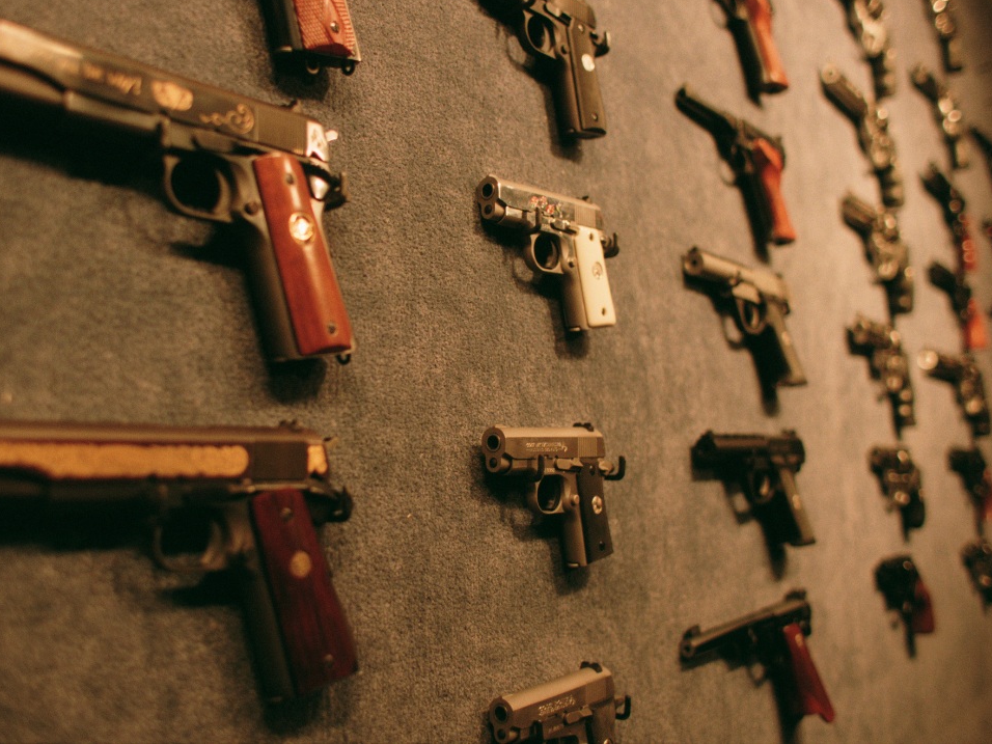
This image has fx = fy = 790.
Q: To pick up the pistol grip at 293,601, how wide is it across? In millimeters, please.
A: ~44 millimeters
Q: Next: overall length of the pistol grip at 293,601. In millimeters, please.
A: ~99 millimeters
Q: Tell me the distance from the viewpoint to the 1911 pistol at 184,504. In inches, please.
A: ~14.0 inches
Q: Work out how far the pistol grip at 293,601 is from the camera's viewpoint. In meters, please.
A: ~0.378 meters
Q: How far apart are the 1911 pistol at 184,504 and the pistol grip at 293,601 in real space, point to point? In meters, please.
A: ~0.072 meters
